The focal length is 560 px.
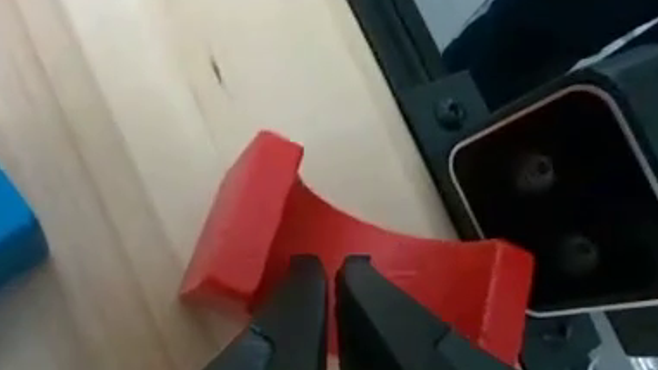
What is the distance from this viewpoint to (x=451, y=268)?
12.0cm

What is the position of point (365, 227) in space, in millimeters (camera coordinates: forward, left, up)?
(122, -7, -9)

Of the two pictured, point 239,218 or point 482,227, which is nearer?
point 239,218

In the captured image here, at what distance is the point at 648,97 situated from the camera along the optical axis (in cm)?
10.3

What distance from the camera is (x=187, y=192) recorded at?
0.393ft

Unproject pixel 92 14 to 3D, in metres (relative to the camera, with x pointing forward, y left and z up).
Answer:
(0.121, 0.053, 0.038)

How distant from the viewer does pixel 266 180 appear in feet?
0.348

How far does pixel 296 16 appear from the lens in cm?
14.3

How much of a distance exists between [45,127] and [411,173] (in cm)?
8.7

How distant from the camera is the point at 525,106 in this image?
0.114 metres

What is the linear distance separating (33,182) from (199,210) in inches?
1.34

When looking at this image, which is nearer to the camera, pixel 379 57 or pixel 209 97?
pixel 209 97

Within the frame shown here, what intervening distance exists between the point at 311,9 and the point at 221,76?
0.107 feet

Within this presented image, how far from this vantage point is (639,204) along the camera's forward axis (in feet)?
0.334

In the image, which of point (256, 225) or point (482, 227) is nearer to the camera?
point (256, 225)

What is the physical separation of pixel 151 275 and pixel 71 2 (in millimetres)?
64

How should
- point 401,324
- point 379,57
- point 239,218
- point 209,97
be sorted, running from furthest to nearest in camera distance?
point 379,57
point 209,97
point 239,218
point 401,324

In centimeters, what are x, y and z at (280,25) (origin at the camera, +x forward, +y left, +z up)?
(14.0, 1.2, 4.0)

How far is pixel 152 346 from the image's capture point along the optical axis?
10.9cm

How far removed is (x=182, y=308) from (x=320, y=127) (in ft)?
0.178

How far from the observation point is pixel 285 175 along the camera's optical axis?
0.108m

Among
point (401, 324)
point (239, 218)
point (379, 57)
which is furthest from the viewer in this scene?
point (379, 57)

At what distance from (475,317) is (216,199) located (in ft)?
0.189
